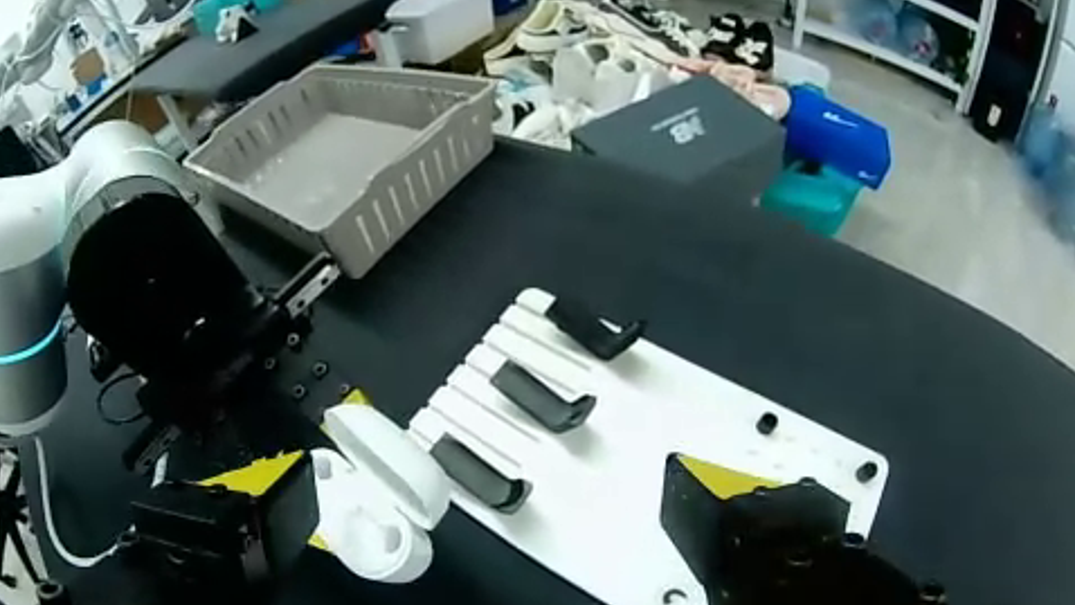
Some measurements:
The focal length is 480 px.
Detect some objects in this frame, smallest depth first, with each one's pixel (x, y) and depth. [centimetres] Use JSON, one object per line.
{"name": "gray plastic crate", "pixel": [340, 160], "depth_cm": 56.0}
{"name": "dark gray box", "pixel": [700, 133], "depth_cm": 67.2}
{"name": "blue box", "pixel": [833, 136], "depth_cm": 95.1}
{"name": "teal bin", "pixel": [821, 199], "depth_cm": 97.1}

